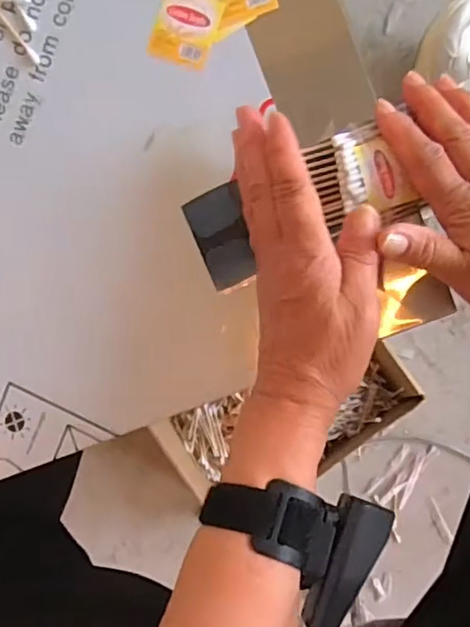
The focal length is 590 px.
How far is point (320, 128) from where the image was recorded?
356 mm

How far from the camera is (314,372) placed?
294 mm

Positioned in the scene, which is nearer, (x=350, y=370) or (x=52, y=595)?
(x=350, y=370)

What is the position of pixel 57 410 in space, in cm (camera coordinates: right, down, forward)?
(-11.9, 6.5, 39.4)

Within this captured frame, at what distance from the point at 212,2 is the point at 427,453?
627 millimetres

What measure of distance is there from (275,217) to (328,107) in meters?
0.09

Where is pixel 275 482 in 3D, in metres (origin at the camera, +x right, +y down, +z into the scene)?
(0.020, 0.083, 0.284)

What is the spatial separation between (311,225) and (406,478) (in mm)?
601

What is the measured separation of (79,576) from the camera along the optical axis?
556 mm

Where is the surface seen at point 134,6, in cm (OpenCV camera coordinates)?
(-6.2, -19.0, 37.1)

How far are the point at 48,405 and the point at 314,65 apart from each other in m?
0.28

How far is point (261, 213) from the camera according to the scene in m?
0.32

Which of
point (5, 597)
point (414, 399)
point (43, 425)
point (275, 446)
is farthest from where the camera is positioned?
point (414, 399)

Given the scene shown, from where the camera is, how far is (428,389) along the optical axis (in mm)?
787

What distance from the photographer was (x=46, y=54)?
384mm

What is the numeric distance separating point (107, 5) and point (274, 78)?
0.12m

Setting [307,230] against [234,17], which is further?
[234,17]

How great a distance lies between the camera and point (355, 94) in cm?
35.2

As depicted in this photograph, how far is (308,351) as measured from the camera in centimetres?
29.2

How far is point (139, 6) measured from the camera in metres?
0.37

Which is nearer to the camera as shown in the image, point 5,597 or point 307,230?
point 307,230

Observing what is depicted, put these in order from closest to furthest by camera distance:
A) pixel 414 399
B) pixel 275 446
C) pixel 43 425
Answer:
pixel 275 446
pixel 43 425
pixel 414 399

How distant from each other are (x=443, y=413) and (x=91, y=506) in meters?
0.51
